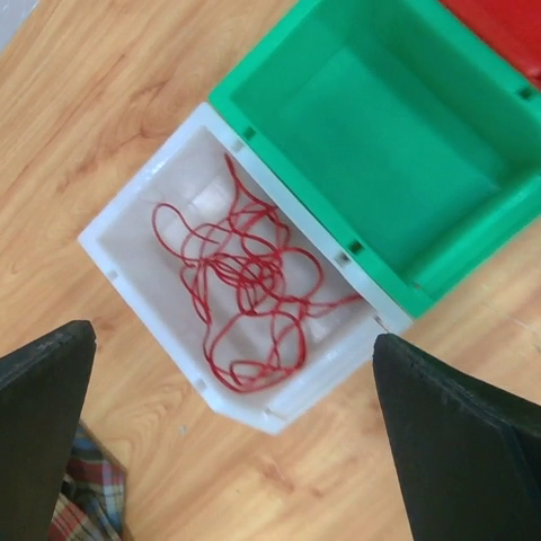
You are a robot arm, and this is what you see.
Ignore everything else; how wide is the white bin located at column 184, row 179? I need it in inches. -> 4.6 in.
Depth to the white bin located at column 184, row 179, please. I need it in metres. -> 0.330 m.
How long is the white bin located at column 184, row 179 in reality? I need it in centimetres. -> 18.4 cm.
